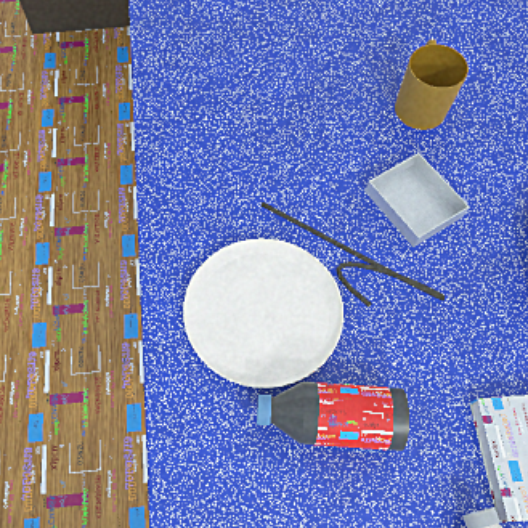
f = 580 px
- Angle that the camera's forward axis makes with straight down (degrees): 26
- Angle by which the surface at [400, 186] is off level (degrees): 0
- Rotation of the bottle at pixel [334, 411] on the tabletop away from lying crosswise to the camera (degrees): 3
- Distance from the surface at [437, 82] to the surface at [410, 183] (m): 0.156
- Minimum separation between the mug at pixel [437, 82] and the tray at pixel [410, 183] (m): 0.056
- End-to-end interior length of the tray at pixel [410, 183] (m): 0.090
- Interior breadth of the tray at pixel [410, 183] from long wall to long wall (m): 0.075
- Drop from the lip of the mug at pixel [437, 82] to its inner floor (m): 0.072
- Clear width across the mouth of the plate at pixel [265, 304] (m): 0.176
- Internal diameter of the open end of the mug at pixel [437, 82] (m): 0.069
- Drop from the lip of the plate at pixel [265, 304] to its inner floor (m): 0.012
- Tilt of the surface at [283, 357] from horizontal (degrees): 0
